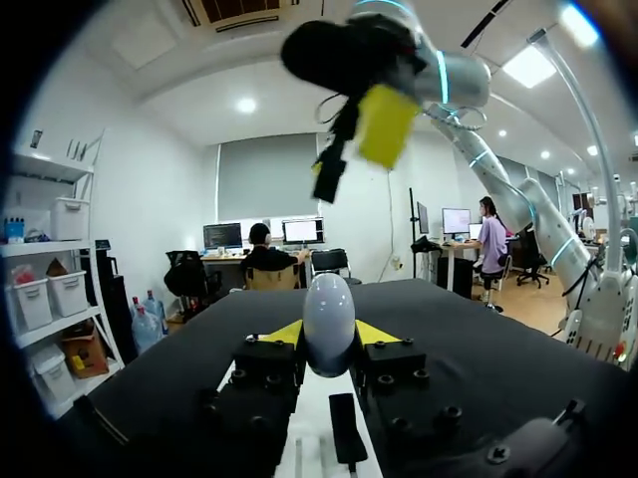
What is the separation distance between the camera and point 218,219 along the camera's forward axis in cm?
277.8

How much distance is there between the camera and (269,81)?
1541 millimetres

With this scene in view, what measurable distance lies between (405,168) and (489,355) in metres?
3.124

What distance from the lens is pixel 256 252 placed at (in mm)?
1695

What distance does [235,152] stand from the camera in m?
2.750

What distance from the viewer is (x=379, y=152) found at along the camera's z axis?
0.089m

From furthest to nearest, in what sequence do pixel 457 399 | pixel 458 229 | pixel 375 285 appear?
pixel 458 229 → pixel 375 285 → pixel 457 399

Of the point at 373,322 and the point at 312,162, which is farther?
the point at 312,162

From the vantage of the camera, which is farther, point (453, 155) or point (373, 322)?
point (453, 155)

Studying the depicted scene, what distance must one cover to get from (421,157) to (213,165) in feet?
10.415

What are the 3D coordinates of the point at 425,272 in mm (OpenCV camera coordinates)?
(1386, 421, 2783)

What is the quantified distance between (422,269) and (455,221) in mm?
844

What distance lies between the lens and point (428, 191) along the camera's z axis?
281.2 cm

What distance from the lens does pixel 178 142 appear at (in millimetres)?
2037

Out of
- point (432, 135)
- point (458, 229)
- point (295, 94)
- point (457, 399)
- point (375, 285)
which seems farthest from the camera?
point (432, 135)

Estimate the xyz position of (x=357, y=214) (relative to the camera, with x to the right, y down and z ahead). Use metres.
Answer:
(0.396, -0.397, 2.886)

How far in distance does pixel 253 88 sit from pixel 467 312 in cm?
236.8

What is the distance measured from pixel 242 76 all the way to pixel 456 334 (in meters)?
2.281

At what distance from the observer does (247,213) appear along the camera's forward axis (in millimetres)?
2800

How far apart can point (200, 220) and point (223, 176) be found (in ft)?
2.439

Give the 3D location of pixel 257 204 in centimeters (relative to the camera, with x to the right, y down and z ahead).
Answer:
(-99.9, -54.1, 280.3)

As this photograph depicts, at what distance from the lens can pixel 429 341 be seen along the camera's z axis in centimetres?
28.4
